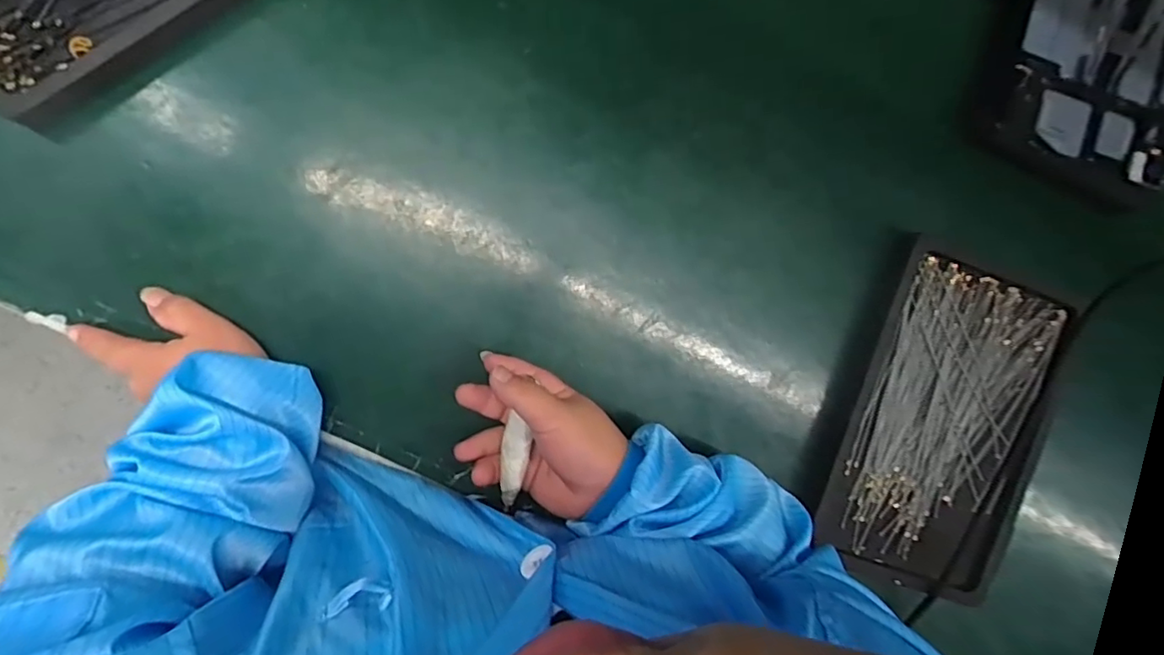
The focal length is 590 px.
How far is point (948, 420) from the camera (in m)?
0.434
